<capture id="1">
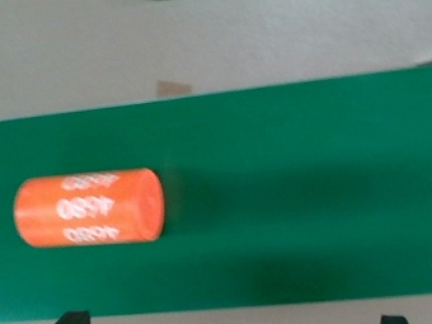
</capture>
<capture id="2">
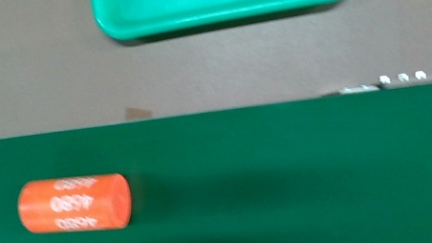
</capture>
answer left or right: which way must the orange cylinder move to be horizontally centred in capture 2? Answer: right
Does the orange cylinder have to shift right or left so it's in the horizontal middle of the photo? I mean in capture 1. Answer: right
